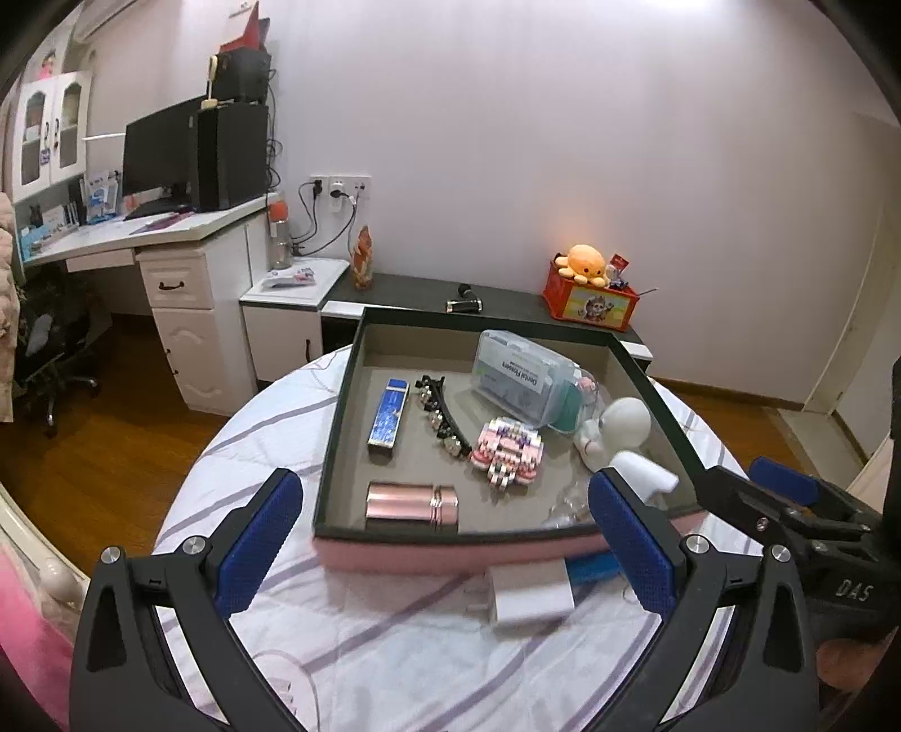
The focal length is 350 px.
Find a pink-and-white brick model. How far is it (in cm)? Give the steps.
Location: (510, 451)
Endpoints: (476, 442), (539, 467)
Apparent span = sqrt((539 - 476)**2 + (467 - 442)**2) = 68 px
Actual span ~ 5.2 cm
Depth = focal length * actual span / apparent span = 350 * 5.2 / 68 = 26.8 cm
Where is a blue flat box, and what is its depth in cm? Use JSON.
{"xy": [389, 420], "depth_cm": 27.5}
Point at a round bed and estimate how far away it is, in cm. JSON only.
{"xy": [395, 637], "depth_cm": 15.5}
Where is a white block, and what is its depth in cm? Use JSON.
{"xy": [530, 597], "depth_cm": 16.9}
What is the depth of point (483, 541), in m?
0.17
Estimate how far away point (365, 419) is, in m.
0.29
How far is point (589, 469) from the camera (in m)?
0.27
